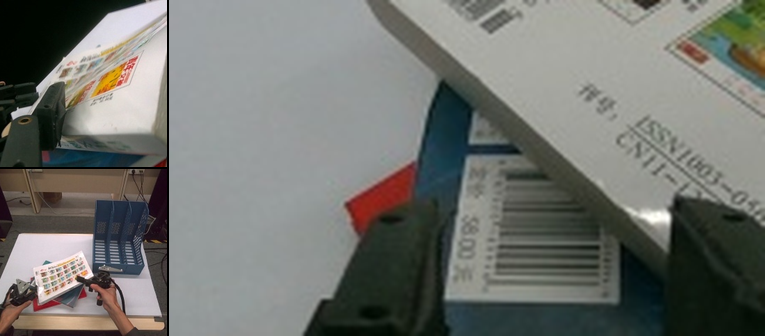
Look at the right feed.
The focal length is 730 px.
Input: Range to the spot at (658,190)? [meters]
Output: 0.112 m
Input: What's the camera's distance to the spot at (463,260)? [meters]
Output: 0.130 m
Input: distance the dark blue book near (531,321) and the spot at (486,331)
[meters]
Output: 0.008 m
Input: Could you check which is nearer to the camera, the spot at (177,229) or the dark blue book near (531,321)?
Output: The dark blue book near (531,321)
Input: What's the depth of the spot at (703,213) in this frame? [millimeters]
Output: 90 mm
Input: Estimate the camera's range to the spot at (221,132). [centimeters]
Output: 23.3 cm
